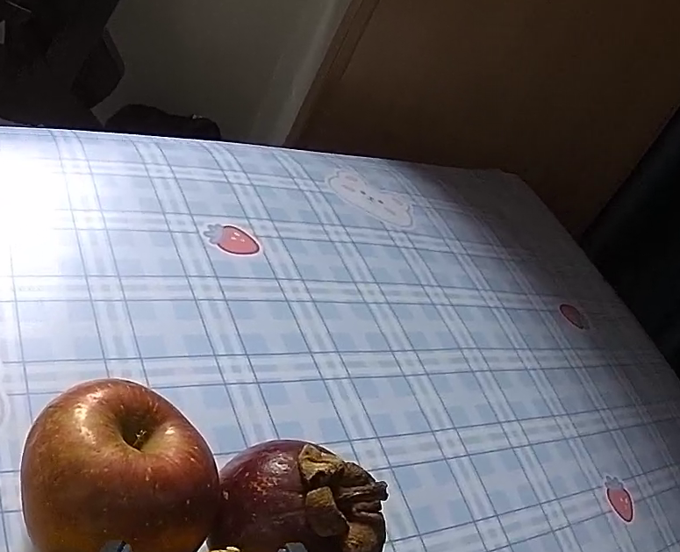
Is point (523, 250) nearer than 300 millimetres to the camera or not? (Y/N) N
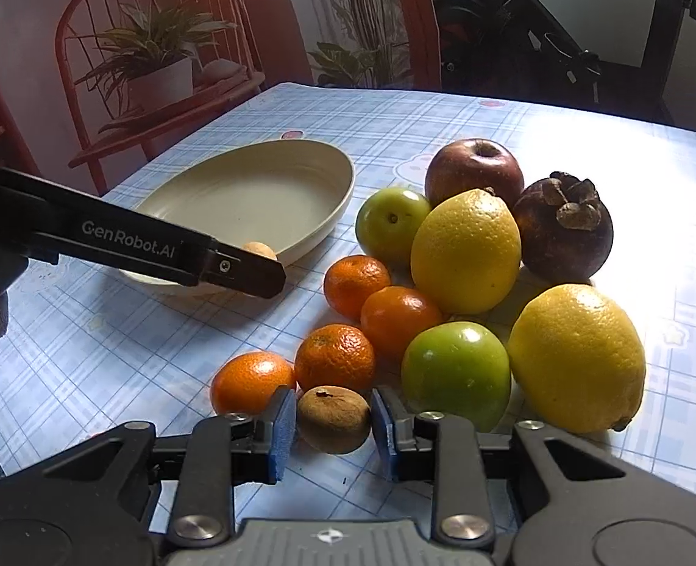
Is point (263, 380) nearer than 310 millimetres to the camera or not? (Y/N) Y
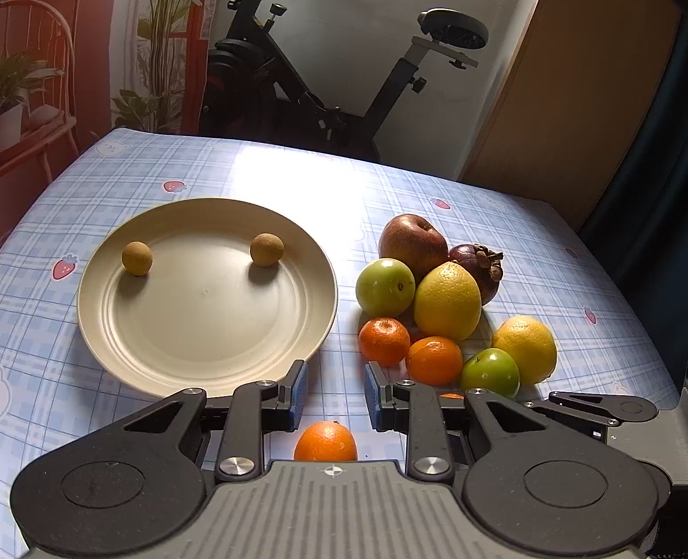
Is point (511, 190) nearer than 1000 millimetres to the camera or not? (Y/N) Y
